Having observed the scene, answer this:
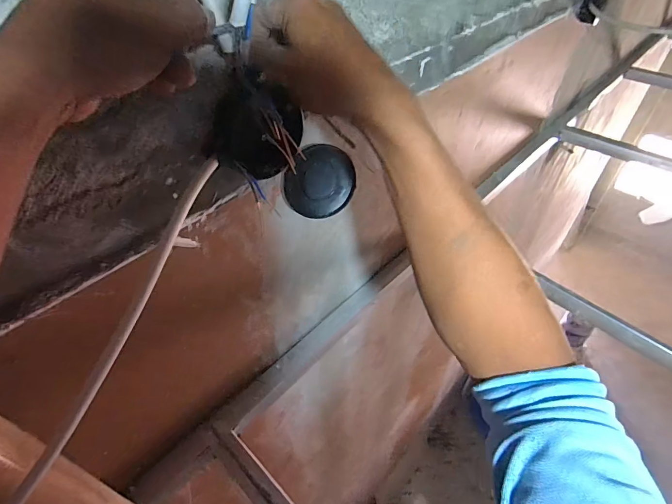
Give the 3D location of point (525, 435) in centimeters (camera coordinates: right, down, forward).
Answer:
(11.9, 11.6, 23.7)

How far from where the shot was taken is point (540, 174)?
1.325m

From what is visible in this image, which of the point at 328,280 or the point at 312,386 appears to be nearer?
the point at 328,280

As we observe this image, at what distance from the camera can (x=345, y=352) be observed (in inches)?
31.93

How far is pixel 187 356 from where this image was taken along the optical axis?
18.71 inches

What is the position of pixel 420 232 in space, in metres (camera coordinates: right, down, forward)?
(0.062, -0.014, 0.279)

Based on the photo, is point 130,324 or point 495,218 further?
point 495,218

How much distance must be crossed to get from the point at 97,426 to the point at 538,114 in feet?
3.656

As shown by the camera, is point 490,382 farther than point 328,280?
No

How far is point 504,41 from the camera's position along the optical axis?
63.7 cm

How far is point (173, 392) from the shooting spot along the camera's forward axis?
48.2cm

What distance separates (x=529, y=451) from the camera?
0.231m

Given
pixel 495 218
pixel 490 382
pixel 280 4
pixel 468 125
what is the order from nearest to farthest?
pixel 280 4, pixel 490 382, pixel 468 125, pixel 495 218

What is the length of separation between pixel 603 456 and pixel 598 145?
107.5 cm

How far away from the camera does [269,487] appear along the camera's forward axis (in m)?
0.481

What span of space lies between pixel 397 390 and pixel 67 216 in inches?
48.14

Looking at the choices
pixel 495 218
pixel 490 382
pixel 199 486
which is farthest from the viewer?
pixel 495 218

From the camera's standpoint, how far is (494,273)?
0.867 feet

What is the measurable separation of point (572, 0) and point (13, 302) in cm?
100.3

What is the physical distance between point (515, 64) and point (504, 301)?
0.641m

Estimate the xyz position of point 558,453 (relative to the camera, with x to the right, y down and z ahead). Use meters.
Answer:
(0.129, 0.117, 0.219)

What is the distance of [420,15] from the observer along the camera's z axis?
47.9 cm

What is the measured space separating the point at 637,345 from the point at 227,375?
670 mm
